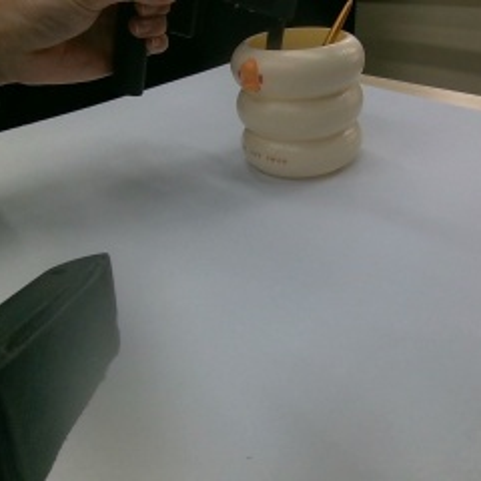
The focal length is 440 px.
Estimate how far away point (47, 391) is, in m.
0.07
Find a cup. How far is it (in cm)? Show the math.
Position in the image: (299, 101)
Endpoints: (237, 103), (361, 103)
Span in the image = 361 - 237 = 124 px
Physical span ~ 9.6 cm
Distance = focal length * physical span / span in the image = 440 * 9.6 / 124 = 34.1 cm
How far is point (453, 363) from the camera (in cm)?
20.1
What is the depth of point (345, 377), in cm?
20.0
